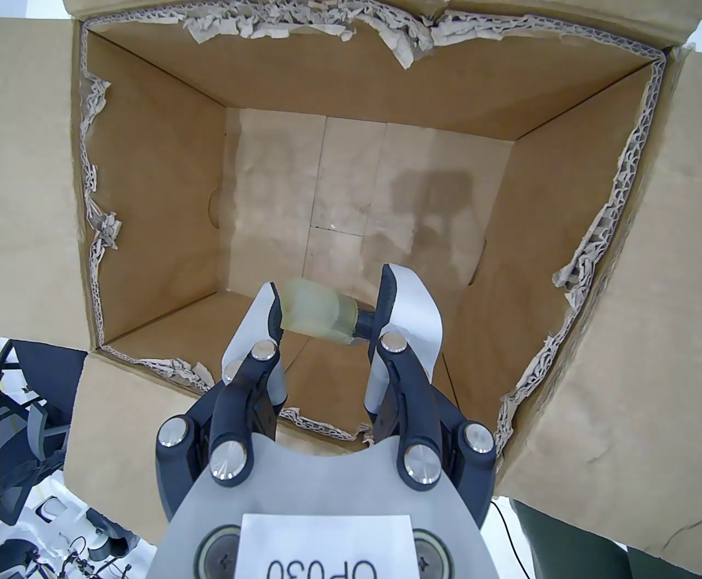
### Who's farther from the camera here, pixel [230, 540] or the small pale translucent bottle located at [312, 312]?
The small pale translucent bottle located at [312, 312].

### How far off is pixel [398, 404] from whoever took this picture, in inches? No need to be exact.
About 3 in.

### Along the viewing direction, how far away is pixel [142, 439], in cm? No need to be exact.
About 19 cm.

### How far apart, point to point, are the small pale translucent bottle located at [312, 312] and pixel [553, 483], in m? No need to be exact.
About 0.16 m.

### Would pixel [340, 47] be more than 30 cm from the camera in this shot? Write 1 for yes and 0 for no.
0

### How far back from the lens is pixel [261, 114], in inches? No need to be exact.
About 11 in.

